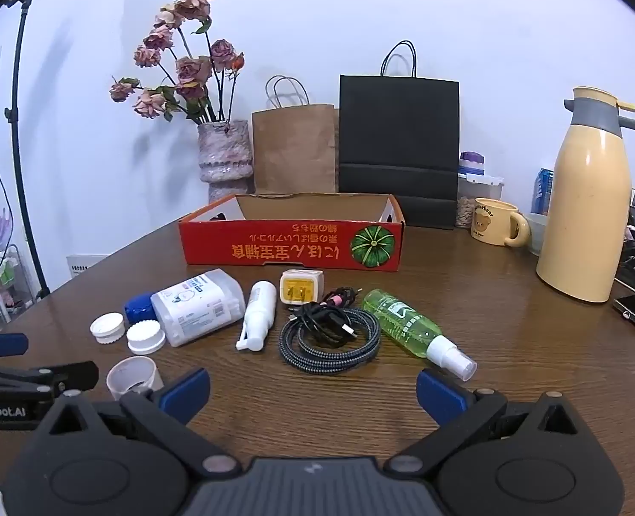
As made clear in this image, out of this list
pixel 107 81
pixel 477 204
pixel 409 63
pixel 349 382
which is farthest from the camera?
pixel 107 81

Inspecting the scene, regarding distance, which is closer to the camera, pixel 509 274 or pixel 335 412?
pixel 335 412

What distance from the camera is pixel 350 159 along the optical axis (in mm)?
649

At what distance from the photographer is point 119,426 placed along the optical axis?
65mm

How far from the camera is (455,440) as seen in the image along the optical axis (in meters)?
0.06

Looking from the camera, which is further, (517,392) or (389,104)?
(389,104)

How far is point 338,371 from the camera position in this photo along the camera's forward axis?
244 millimetres

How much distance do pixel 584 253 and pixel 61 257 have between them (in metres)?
1.72

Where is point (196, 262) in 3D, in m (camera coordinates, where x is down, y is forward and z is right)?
(0.004, 0.470, -0.188)

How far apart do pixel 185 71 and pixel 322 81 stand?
326mm

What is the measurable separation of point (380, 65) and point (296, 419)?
0.76m

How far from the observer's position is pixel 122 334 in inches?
11.31

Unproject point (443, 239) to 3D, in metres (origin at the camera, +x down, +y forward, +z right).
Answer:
(-0.039, 0.577, 0.240)

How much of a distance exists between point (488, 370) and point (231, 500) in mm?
261

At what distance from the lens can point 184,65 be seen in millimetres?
529

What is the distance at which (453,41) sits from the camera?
590mm

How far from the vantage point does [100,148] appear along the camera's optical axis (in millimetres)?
876

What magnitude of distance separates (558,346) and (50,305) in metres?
0.68

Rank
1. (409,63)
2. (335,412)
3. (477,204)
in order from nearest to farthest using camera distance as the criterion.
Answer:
1. (335,412)
2. (477,204)
3. (409,63)

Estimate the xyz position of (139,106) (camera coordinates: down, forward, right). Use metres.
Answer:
(-0.349, 0.566, -0.387)

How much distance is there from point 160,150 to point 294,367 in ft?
2.82

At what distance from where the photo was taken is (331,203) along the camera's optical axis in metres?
0.63

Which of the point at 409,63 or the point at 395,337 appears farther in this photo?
the point at 409,63
